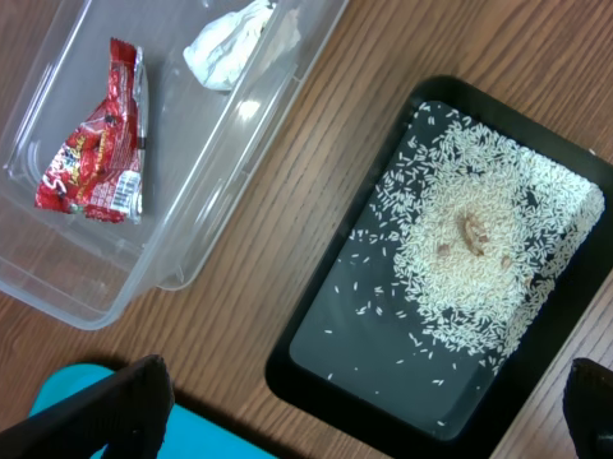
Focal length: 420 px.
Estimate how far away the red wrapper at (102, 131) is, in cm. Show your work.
Actual size ≈ 13.1 cm
Edges: (86, 216), (121, 41)
Apparent size = √((121 - 86)² + (216 - 41)²) = 178 px
Distance = focal length · actual size / apparent size = 420 · 13.1 / 178 = 30.9 cm
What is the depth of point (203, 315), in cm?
35.5
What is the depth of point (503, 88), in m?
0.32
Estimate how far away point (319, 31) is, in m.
0.32
